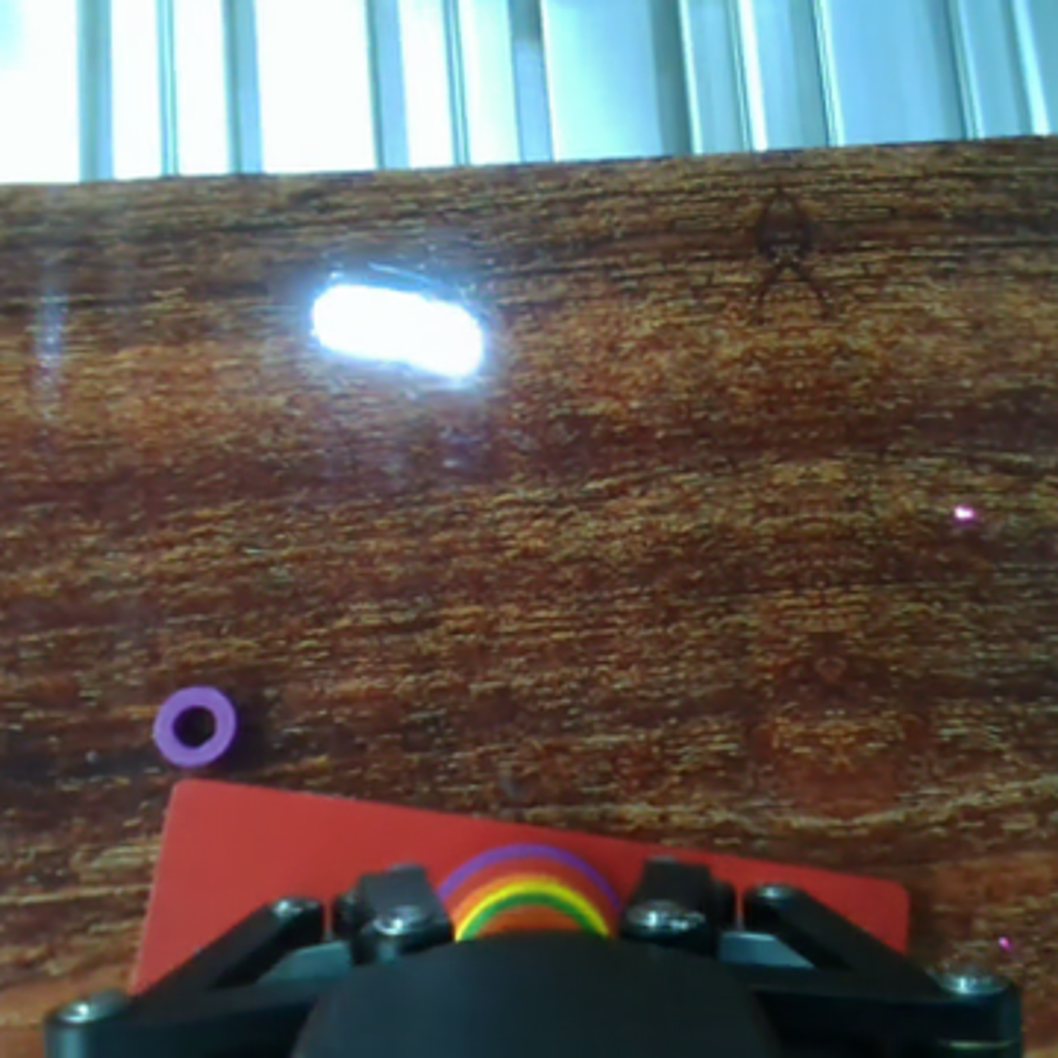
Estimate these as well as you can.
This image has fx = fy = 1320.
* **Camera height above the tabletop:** 326 mm
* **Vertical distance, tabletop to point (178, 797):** 0 mm
